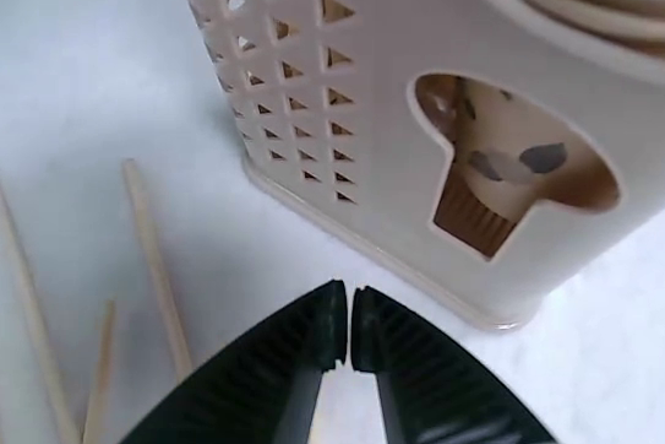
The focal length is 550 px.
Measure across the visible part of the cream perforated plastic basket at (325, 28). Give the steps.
True size: about 12.8 cm
Edges: (193, 8), (648, 217)
Apparent size = sqrt((648 - 193)^2 + (217 - 8)^2) = 501 px
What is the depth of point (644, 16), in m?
0.080
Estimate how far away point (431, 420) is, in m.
0.090
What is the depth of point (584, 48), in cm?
8.6
